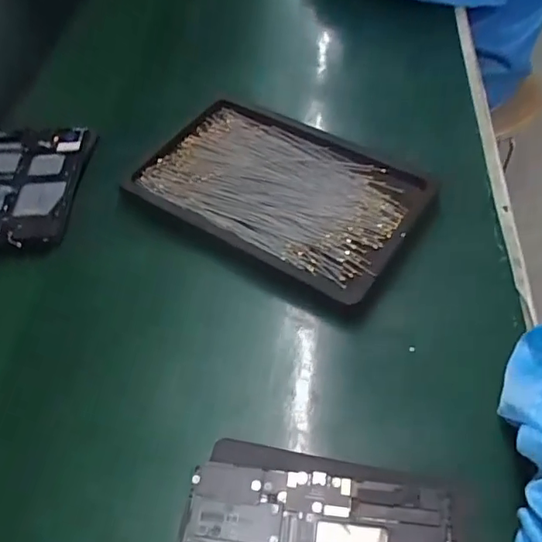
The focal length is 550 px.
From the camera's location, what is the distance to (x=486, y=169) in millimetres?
499

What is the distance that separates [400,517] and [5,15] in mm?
1321

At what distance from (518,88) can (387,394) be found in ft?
2.57

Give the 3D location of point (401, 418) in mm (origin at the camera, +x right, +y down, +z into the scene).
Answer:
(88, 99, 367)

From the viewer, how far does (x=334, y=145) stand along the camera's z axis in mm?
497

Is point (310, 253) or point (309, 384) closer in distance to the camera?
point (309, 384)

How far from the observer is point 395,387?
14.88 inches

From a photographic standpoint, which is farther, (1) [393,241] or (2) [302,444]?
(1) [393,241]

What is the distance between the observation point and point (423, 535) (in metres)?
0.30

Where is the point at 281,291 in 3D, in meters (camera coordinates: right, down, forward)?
(0.008, 0.016, 0.423)

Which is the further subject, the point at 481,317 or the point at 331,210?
the point at 331,210

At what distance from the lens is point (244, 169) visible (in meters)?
0.48

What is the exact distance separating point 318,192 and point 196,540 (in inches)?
11.07

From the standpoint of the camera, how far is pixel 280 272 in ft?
1.37

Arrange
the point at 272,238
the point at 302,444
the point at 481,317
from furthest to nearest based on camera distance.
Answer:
the point at 272,238 → the point at 481,317 → the point at 302,444

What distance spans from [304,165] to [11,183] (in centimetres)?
27.2

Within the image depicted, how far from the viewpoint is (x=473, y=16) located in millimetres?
734

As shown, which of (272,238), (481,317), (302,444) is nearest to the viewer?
(302,444)

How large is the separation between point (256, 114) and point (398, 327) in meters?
0.26

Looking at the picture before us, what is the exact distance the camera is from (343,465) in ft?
1.07

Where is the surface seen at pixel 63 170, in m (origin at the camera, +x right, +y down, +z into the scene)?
(-0.197, -0.096, 0.523)

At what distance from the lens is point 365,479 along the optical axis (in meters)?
0.32

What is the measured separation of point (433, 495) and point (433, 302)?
0.15m
